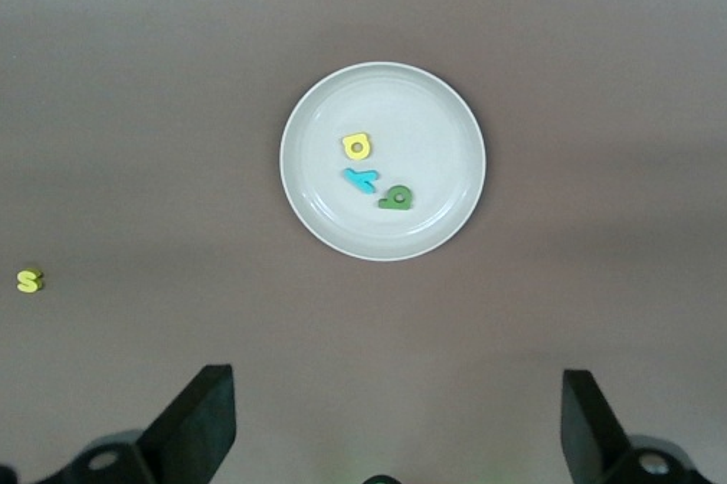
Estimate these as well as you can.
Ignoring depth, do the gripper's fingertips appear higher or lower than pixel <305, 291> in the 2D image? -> In the 2D image, the gripper's fingertips appear lower than pixel <305, 291>.
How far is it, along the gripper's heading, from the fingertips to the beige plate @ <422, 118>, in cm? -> 39.4 cm from the fingertips.
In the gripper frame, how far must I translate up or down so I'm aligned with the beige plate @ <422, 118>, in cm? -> Offset is 7.3 cm up.
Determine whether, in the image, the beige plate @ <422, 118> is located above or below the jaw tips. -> The beige plate @ <422, 118> appears above the jaw tips in the image.
